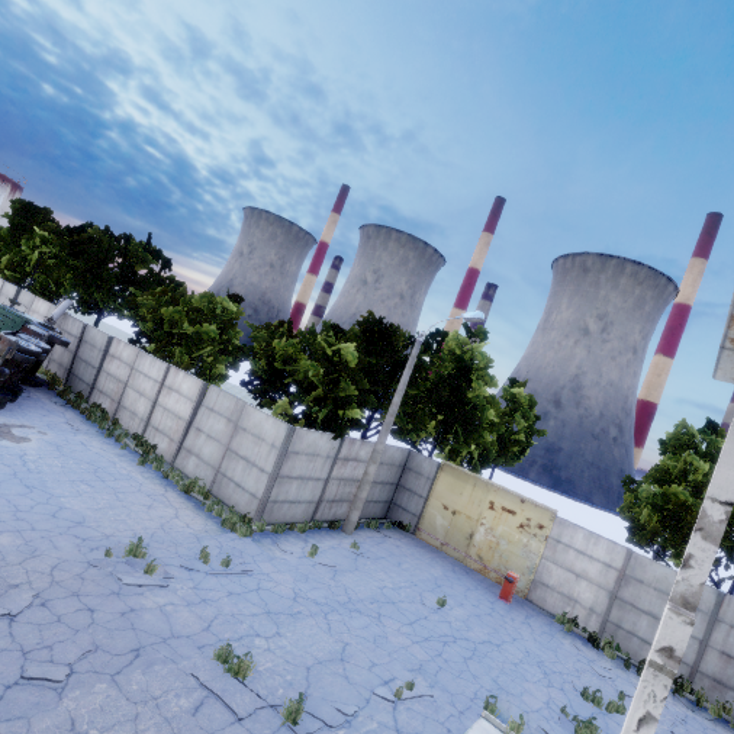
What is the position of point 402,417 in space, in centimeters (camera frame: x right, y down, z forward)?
(182, 247, 2234)

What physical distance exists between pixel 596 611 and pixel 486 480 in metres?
6.59

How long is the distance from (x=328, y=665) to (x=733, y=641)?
46.4 feet

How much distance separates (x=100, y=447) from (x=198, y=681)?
1324cm

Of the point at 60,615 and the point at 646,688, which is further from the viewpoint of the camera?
the point at 60,615

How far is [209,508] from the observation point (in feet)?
54.0

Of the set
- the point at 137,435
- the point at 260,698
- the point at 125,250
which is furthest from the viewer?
the point at 125,250

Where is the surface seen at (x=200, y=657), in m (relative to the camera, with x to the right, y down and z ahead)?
(-3.17, 5.65, 9.08)

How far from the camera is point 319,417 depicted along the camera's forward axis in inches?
734

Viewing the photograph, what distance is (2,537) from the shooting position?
36.0 ft

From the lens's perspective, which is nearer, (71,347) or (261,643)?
(261,643)

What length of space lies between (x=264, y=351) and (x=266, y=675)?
14.6 metres

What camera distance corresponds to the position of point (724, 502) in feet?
18.3

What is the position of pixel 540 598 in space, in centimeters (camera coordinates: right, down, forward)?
(718, 954, 1826)

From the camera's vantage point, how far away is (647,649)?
51.8ft

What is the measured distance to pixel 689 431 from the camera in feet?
96.3

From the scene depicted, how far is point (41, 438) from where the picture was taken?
58.8 feet

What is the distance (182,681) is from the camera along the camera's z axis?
8.40 meters

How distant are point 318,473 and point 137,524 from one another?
661cm

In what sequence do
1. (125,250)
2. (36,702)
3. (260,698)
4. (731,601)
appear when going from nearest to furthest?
(36,702)
(260,698)
(731,601)
(125,250)

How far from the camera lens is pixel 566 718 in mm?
10913

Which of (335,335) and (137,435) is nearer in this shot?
(335,335)

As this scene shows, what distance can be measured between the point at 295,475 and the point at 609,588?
42.1ft
